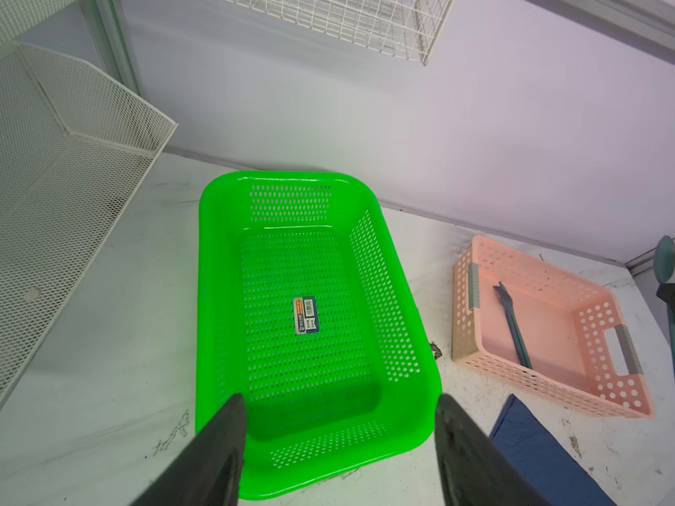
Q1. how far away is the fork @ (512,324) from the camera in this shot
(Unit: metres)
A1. 0.522 metres

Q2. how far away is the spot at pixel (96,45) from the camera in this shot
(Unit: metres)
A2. 0.404 metres

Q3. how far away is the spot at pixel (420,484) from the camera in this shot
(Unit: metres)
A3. 0.367 metres

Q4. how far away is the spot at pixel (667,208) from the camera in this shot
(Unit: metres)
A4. 0.586 metres

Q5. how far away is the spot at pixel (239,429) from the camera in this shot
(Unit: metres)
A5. 0.088 metres

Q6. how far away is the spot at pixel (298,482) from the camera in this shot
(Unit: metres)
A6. 0.259 metres

